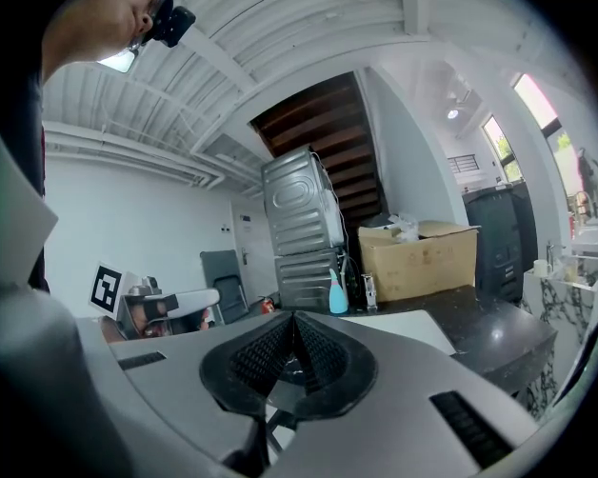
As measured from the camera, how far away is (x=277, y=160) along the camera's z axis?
1122 mm

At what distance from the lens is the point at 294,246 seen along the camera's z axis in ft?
3.504

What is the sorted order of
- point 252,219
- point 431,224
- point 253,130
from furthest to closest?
point 252,219 → point 253,130 → point 431,224

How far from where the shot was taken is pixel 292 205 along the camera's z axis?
107.1cm

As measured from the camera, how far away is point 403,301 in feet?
1.775

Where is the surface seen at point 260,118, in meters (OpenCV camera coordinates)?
(-0.477, -1.488, 1.438)

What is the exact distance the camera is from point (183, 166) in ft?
5.113

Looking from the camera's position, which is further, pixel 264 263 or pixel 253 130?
pixel 264 263

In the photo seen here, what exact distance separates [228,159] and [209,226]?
109.7cm

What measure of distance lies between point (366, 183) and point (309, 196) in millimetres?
1453

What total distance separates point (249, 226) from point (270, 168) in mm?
2032

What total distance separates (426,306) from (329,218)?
2.523ft

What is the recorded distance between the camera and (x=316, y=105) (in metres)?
1.235

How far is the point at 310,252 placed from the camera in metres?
1.017

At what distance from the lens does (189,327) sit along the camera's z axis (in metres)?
0.157

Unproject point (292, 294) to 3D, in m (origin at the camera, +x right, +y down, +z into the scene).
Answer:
(-0.048, 0.432, 1.072)

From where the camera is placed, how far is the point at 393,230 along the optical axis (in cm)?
99.9

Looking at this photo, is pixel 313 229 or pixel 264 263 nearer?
pixel 313 229

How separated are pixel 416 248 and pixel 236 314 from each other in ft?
7.515

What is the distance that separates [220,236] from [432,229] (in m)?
2.662

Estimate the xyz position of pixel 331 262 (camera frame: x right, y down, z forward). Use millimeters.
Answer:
(224, 159, 959)

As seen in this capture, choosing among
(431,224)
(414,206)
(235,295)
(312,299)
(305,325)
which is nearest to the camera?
(305,325)

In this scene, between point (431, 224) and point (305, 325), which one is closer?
point (305, 325)
